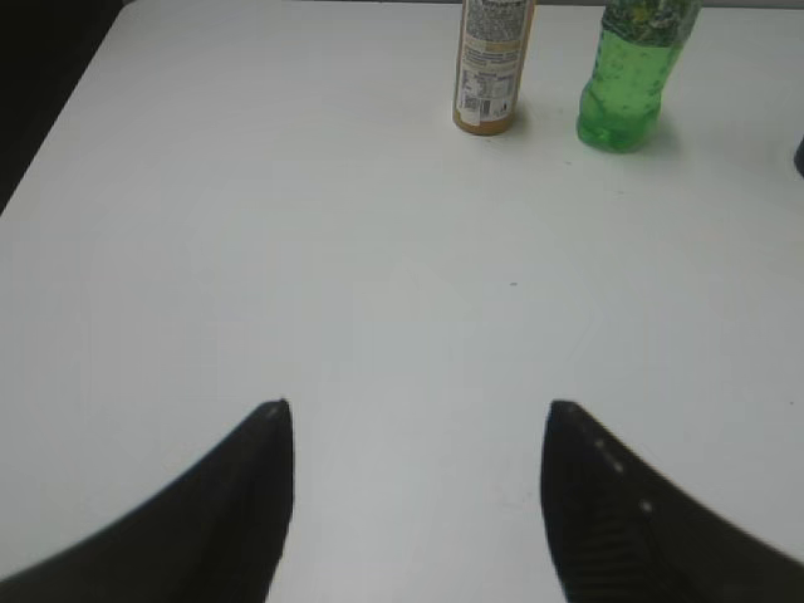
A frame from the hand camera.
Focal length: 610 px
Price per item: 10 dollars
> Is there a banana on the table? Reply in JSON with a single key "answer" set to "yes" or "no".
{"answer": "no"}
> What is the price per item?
The price per item is 10 dollars.
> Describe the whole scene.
A mostly empty, pale tabletop fills the view, with two dark gripper fingers reaching in from the bottom. At the top edge stand a brownish container with a printed label and a translucent green bottle, both partly cut off. A small part of something dark shows at the right edge.
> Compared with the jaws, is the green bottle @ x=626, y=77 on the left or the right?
right
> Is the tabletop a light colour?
Yes, the tabletop is white or pale grey.
